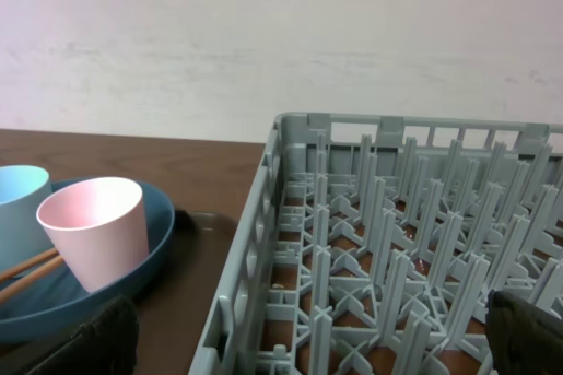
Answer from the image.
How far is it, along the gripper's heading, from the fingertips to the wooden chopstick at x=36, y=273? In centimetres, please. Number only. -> 15.3
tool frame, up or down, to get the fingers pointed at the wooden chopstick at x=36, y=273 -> down
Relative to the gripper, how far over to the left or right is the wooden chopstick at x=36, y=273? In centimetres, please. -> left: 21.2
